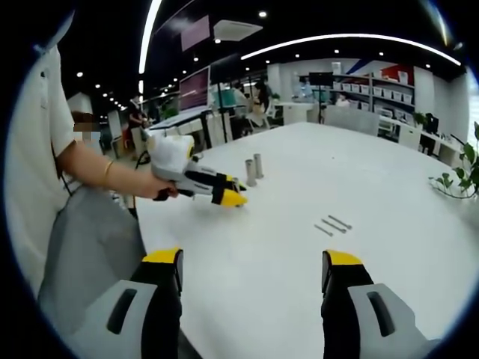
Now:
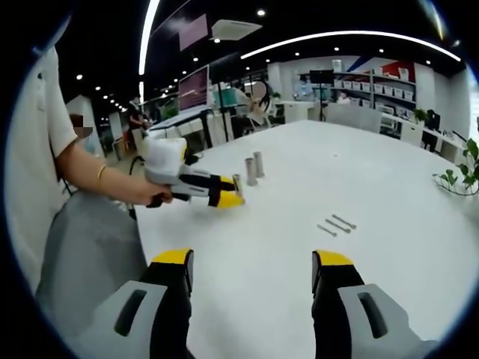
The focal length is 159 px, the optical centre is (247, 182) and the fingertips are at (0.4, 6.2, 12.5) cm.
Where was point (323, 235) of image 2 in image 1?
[320, 235]
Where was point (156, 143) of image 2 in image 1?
[163, 140]
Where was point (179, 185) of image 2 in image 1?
[184, 181]
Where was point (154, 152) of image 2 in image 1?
[160, 149]
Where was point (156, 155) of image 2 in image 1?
[163, 151]
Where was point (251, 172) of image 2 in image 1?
[250, 173]
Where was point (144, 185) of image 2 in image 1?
[150, 180]
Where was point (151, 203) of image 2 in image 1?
[157, 197]
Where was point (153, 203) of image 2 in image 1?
[159, 196]
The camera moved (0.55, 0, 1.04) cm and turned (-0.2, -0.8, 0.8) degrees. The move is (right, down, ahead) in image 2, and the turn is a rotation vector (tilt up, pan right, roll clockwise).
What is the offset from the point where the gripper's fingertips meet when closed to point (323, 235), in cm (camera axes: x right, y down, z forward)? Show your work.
Same point in image 1: (320, 235)
Lens distortion: too large to triangulate
Depth ≈ 22.1 cm
Right of the camera ≈ 11.9 cm
Down from the camera ≈ 8.5 cm
Offset = (right, down, depth) − fingertips = (11.9, 8.5, 22.1) − (0.4, 6.2, 12.5) = (11.5, 2.3, 9.6) cm
Would the fingertips close on that exact spot? no
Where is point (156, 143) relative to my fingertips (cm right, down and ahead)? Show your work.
Same point in image 1: (163, 140)
Lens distortion: too large to triangulate
Depth ≈ 20.5 cm
Right of the camera ≈ -13.6 cm
Down from the camera ≈ -5.9 cm
Offset = (right, down, depth) − fingertips = (-13.6, -5.9, 20.5) − (0.4, 6.2, 12.5) = (-14.0, -12.1, 8.0) cm
Would the fingertips close on that exact spot? no
